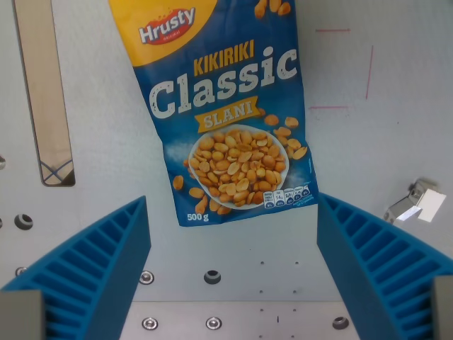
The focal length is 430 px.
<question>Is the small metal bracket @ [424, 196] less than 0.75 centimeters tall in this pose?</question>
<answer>no</answer>
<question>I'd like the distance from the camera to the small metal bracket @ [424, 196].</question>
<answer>about 41.2 centimeters</answer>
